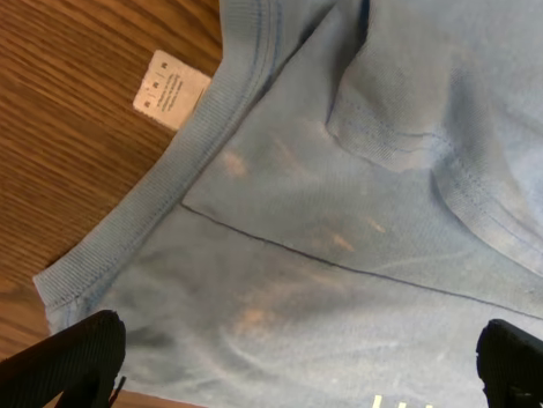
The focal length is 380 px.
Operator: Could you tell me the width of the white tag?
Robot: approx. 23 mm
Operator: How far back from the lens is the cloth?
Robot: approx. 170 mm
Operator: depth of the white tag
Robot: approx. 154 mm
